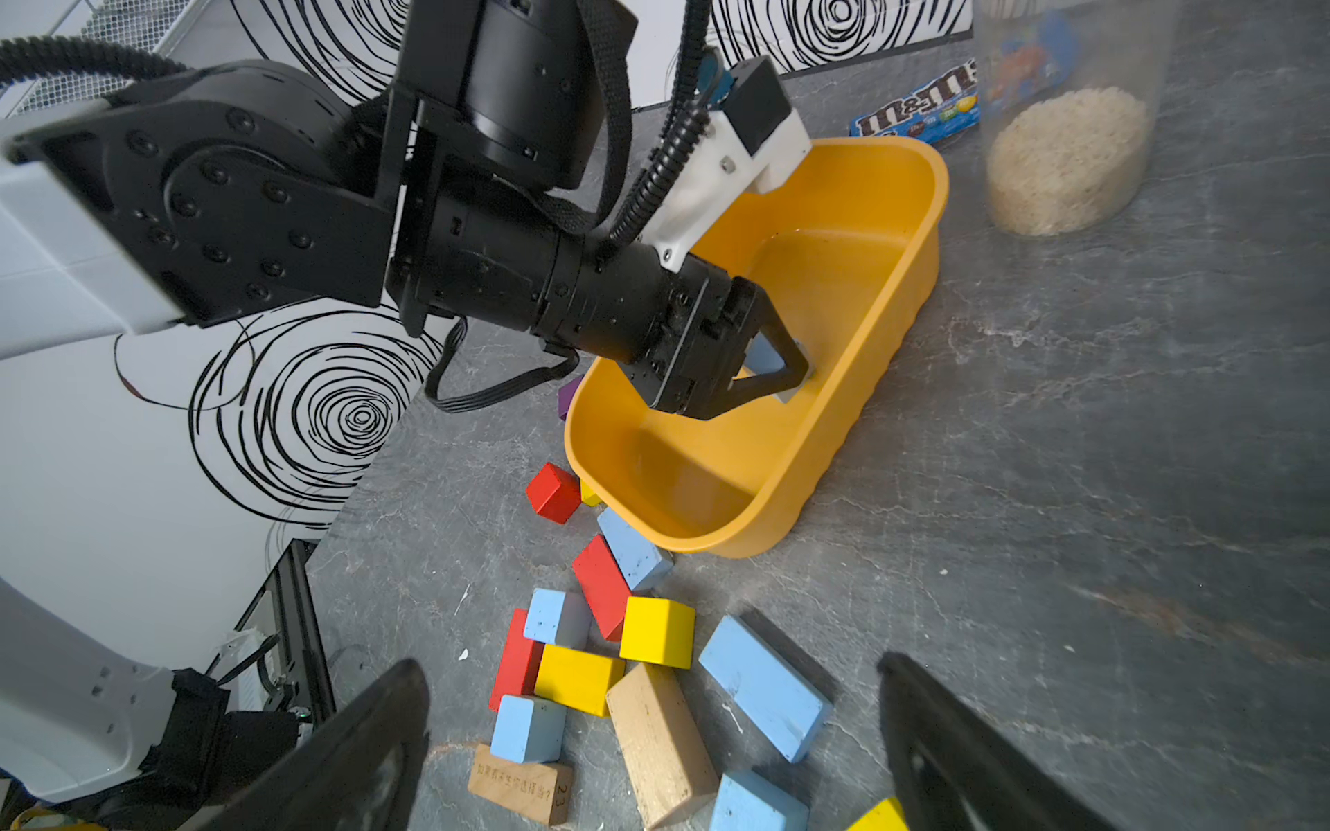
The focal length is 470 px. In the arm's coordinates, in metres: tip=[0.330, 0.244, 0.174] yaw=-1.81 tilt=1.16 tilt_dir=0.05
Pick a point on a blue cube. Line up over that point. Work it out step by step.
Blue cube: pixel (787, 708)
Where the gripper would land: (854, 723)
Offset right in the image ≈ -0.025 m
Offset up in the image ≈ 0.005 m
Image right, in the arm's axes = (cos(yaw), sin(yaw)) = (cos(-1.81), sin(-1.81)) = (-0.237, -0.972)
Image up, in the arm's axes = (-sin(yaw), cos(yaw)) = (0.972, -0.237)
Move = offset right × image right + offset up × image up = -0.025 × (-0.237, -0.972) + 0.005 × (0.972, -0.237) = (0.011, 0.023) m
Goal = tip + move = (0.330, 0.244) + (0.011, 0.023) = (0.341, 0.267) m
Distance to move = √(0.011² + 0.023²) = 0.025 m
Lined up before moving (within 0.02 m)? 0.025 ≥ 0.02, so no
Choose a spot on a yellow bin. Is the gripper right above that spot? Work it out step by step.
Yellow bin: pixel (833, 240)
Where the gripper would land: (854, 723)
Offset right in the image ≈ 0.052 m, ignoring height (the point only appears left of the landing spot because of the viewpoint)
Offset up in the image ≈ 0.268 m
Image right, in the arm's axes = (cos(yaw), sin(yaw)) = (cos(-1.81), sin(-1.81)) = (-0.237, -0.972)
Image up, in the arm's axes = (-sin(yaw), cos(yaw)) = (0.972, -0.237)
Move = offset right × image right + offset up × image up = 0.052 × (-0.237, -0.972) + 0.268 × (0.972, -0.237) = (0.248, -0.114) m
Goal = tip + move = (0.330, 0.244) + (0.248, -0.114) = (0.578, 0.130) m
Distance to move = √(0.248² + (-0.114)²) = 0.273 m
Lined up (within 0.02 m)? 0.273 ≥ 0.02, so no
